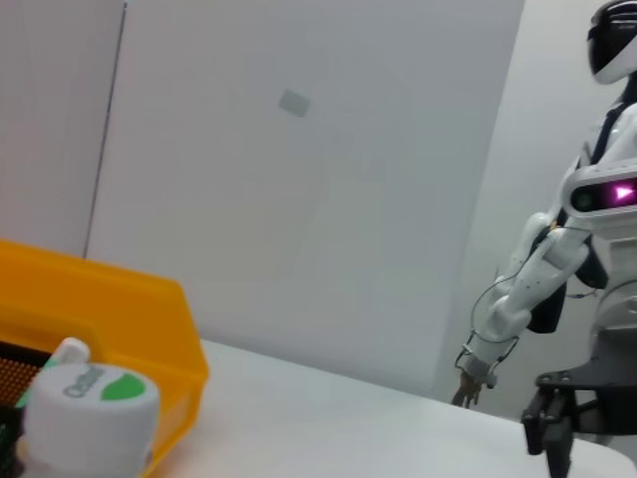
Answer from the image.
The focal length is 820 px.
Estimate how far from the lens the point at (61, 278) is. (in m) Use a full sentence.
Looking through the camera, the point at (61, 278) is about 0.562m away.
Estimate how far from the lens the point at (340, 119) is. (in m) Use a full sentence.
Looking through the camera, the point at (340, 119) is about 0.807m away.
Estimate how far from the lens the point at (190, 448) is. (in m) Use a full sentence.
Looking through the camera, the point at (190, 448) is about 0.575m away.
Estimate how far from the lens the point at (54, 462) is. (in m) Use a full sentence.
Looking through the camera, the point at (54, 462) is about 0.195m away.
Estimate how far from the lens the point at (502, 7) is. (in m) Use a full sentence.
Looking through the camera, the point at (502, 7) is about 0.771m away.
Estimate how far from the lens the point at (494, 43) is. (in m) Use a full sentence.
Looking through the camera, the point at (494, 43) is about 0.776m away.
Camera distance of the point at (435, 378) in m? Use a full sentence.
Relative to the camera, the point at (435, 378) sits at a depth of 0.817m.
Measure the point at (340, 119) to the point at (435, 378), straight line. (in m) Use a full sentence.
The straight-line distance between the point at (340, 119) and the point at (435, 378) is 0.274m.
